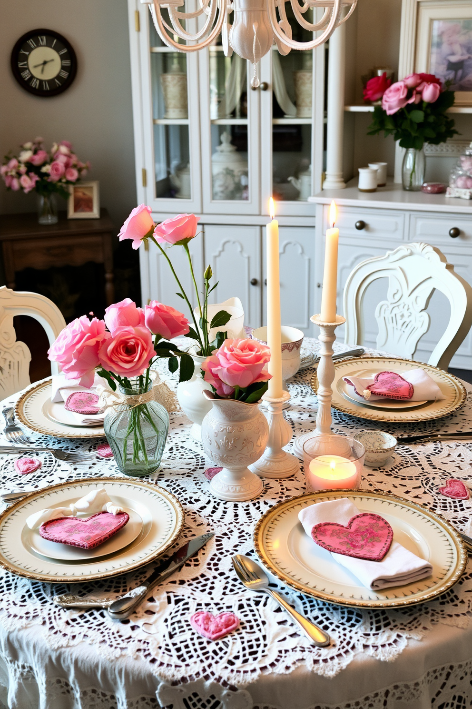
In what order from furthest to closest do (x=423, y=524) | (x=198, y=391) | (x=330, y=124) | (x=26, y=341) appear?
(x=26, y=341), (x=330, y=124), (x=198, y=391), (x=423, y=524)

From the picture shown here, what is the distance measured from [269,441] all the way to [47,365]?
2.31 metres

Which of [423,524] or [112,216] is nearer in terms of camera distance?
[423,524]

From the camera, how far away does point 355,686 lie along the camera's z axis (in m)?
0.75

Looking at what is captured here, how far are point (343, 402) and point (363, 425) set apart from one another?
0.08 metres

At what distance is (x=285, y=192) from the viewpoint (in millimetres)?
2939

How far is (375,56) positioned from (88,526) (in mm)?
2753

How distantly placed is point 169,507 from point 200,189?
2.21m

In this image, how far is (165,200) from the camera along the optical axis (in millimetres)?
3029

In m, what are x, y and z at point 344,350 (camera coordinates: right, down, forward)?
(0.28, -0.01, 1.67)

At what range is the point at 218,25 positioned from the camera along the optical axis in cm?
129

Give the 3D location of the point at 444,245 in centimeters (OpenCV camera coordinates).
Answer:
(83, -43, 261)

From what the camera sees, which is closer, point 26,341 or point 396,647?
point 396,647

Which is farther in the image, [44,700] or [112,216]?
[112,216]

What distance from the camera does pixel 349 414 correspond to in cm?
131

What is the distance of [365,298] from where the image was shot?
9.34ft

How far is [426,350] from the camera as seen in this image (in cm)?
281

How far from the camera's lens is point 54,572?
2.86 ft

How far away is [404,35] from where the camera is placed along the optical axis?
9.08 feet

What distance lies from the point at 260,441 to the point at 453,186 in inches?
80.1

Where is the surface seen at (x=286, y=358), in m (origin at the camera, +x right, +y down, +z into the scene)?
(0.10, 0.01, 1.33)

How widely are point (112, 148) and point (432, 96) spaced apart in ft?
5.53

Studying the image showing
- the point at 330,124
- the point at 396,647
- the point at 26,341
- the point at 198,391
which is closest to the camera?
the point at 396,647
